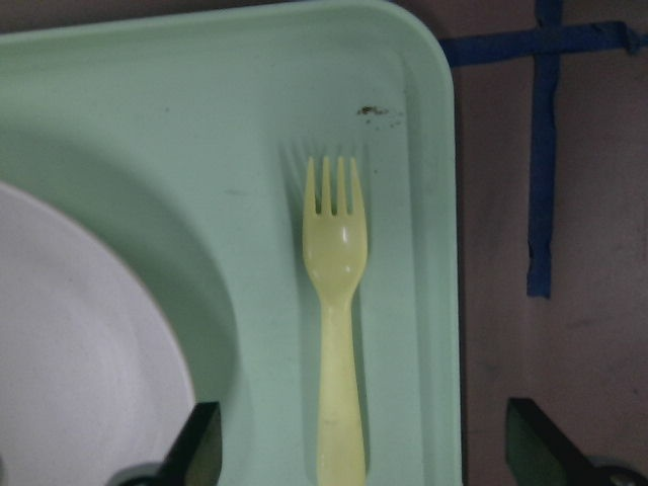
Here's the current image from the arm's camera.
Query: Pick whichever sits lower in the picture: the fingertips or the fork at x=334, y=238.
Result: In the picture, the fingertips appear lower than the fork at x=334, y=238.
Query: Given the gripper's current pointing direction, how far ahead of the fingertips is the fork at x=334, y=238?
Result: I'd say 2.9 centimetres.
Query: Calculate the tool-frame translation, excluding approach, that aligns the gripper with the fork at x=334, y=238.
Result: Move the gripper 0.9 centimetres left and 5.7 centimetres up.
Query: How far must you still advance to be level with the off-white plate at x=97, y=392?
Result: I'd say 3.6 centimetres.
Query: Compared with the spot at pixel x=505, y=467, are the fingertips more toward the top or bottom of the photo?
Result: The fingertips are closer to the top edge than the spot at pixel x=505, y=467.
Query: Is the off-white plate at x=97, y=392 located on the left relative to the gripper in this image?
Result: yes
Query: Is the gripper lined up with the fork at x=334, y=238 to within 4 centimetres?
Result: no
